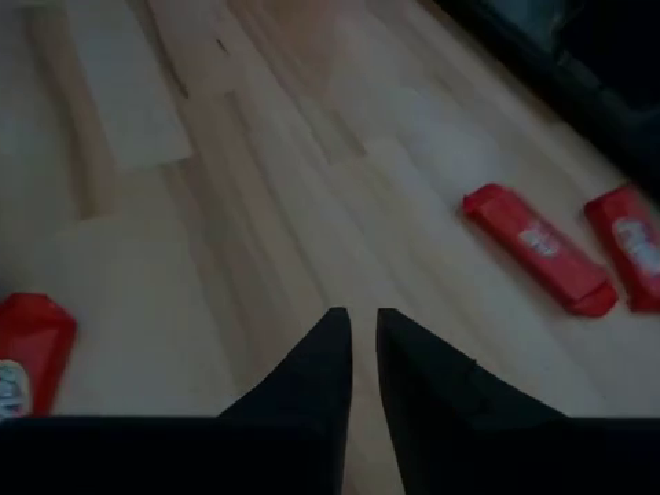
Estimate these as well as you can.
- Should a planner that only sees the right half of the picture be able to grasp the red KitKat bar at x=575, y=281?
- Yes
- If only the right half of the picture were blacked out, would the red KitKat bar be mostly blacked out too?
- Yes
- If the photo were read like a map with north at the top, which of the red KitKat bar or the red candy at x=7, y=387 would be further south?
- The red candy
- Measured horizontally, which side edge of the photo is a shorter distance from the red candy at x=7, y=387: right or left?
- Left
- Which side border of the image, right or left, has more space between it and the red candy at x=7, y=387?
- Right
